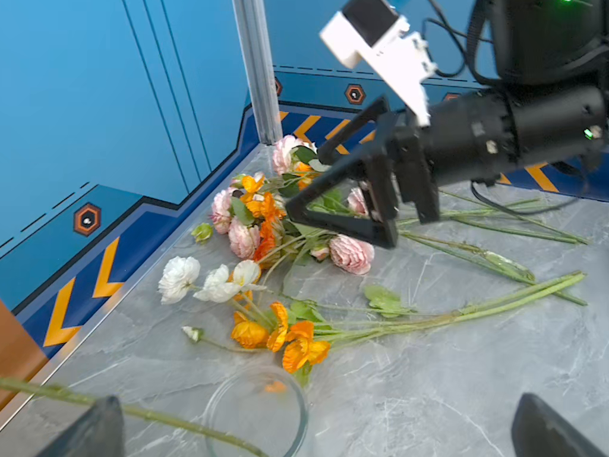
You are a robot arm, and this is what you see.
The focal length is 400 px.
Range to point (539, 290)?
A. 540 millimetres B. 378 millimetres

A.

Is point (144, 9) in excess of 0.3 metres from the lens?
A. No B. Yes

B.

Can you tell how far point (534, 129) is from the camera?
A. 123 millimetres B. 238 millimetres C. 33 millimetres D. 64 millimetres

B.

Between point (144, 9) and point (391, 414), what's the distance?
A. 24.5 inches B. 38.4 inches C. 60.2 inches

A.

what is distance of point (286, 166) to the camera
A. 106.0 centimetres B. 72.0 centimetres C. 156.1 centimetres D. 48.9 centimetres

B.

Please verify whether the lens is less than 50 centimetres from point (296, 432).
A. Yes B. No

A.

